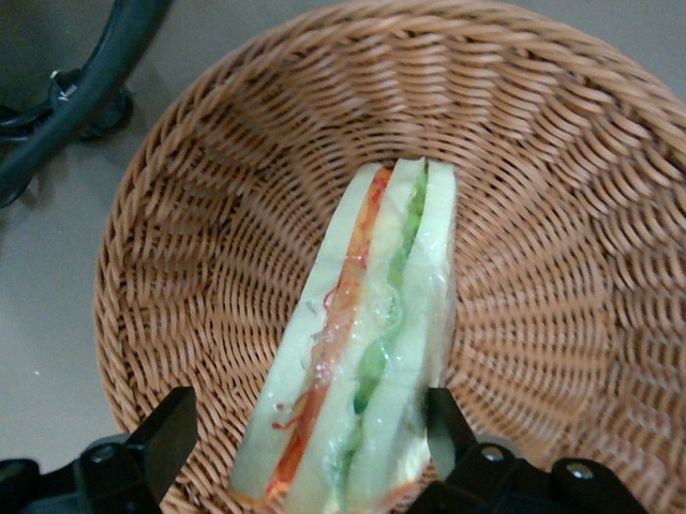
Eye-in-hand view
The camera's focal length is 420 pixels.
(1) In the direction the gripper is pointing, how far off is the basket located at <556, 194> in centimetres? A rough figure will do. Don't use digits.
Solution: five centimetres
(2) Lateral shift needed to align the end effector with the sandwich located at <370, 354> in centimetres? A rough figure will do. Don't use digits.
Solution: right two centimetres
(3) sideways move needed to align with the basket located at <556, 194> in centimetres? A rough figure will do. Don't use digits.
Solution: right twelve centimetres
